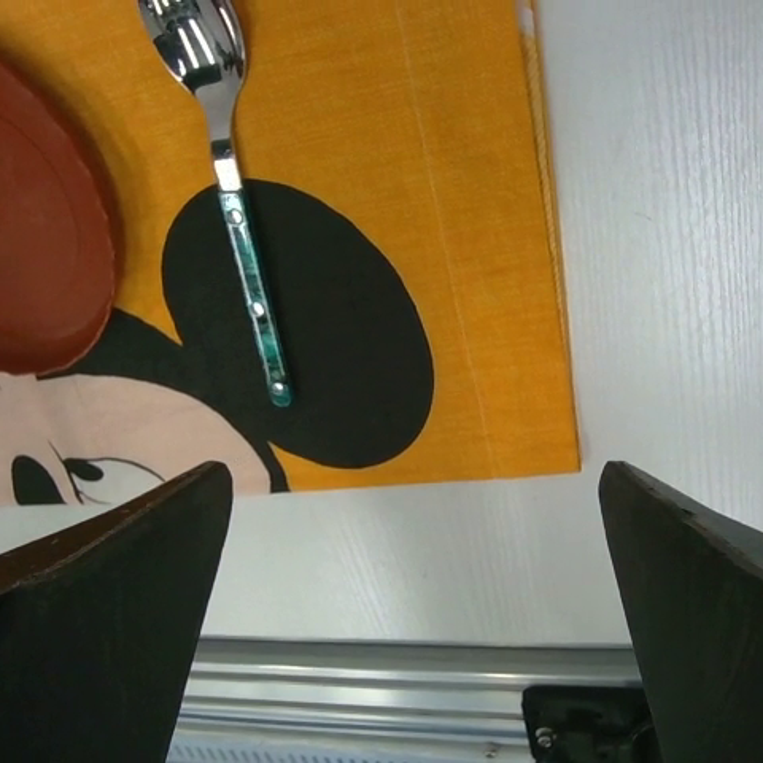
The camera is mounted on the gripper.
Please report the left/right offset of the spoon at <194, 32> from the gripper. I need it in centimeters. For the spoon at <194, 32>: 8.9 centimeters to the left.
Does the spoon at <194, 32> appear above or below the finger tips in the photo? In the photo, the spoon at <194, 32> is above the finger tips.
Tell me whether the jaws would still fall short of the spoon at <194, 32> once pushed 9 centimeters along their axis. yep
